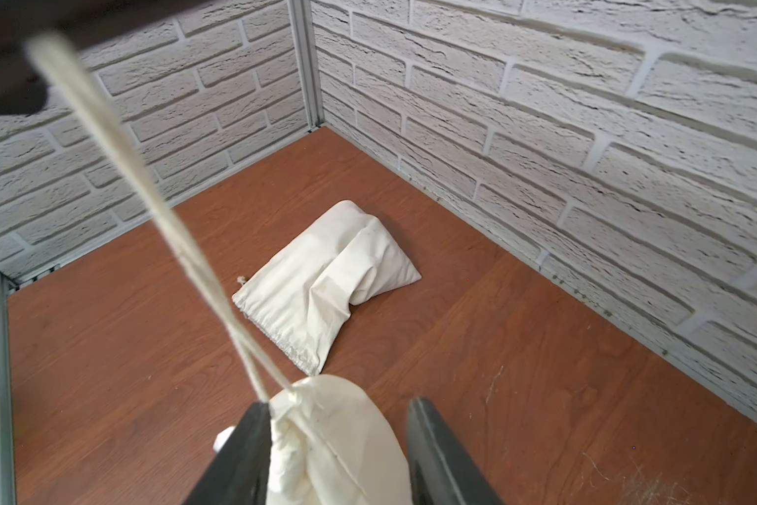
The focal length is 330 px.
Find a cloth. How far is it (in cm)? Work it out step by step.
Position in the image: (344, 261)
Edge pixels: (270, 338), (386, 230)
Span in the image = sqrt((386 - 270)**2 + (338 - 230)**2) = 158 px
Real span ~ 22.5 cm
Depth = focal length * real span / span in the image = 330 * 22.5 / 158 = 47.0 cm
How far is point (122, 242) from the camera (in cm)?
64.9
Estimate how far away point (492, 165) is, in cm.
53.1
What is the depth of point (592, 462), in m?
0.36
